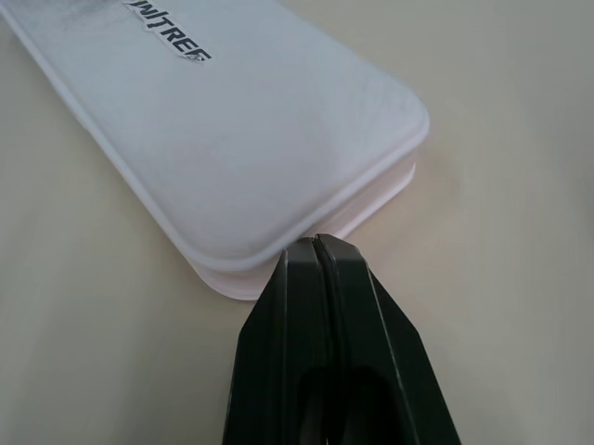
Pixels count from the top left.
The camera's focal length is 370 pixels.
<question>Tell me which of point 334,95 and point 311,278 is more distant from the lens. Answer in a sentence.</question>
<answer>The more distant is point 334,95.</answer>
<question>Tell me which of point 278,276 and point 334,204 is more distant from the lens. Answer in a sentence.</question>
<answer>The more distant is point 334,204.</answer>
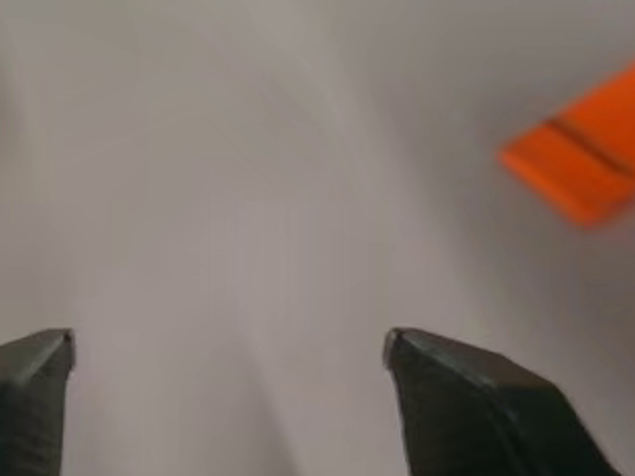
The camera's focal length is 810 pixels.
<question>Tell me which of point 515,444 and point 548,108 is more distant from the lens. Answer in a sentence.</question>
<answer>The more distant is point 548,108.</answer>
